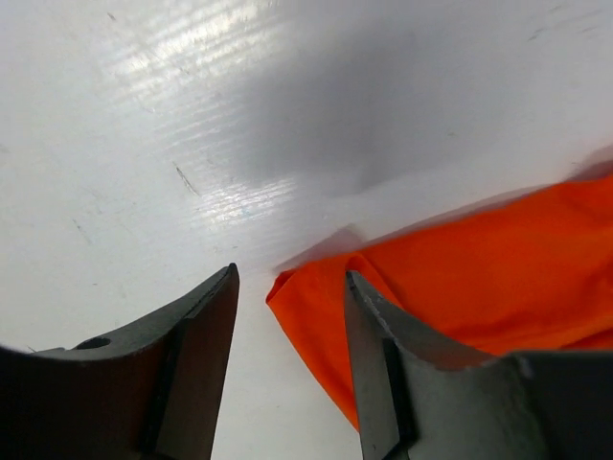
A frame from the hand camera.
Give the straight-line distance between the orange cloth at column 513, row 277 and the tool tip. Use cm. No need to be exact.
13 cm

